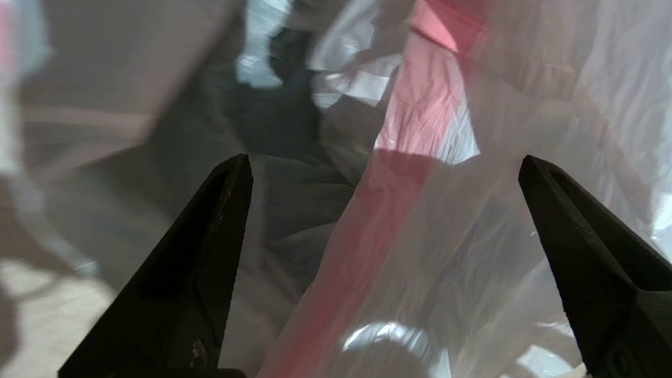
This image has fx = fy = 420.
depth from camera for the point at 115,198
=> 398 millimeters
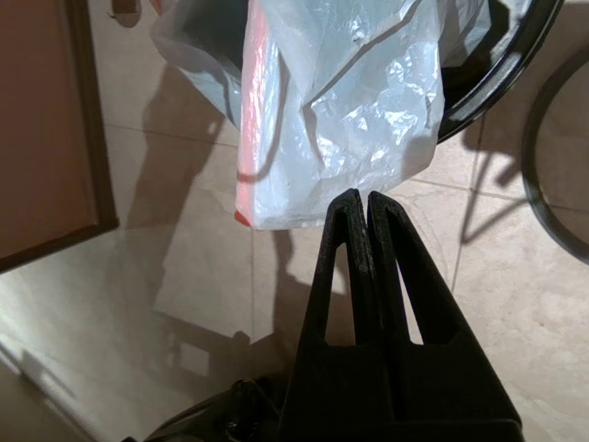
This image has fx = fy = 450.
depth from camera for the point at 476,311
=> 545 millimeters
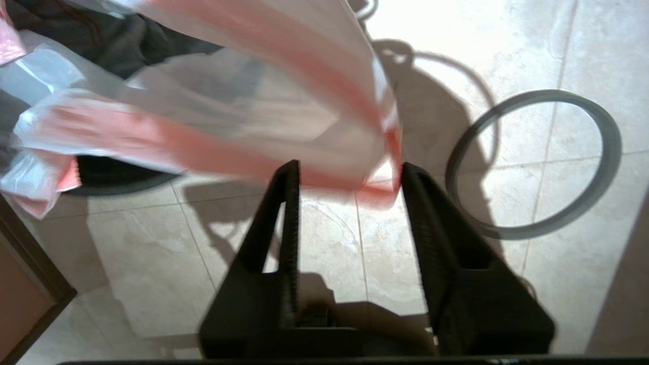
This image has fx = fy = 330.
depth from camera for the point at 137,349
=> 769 millimeters
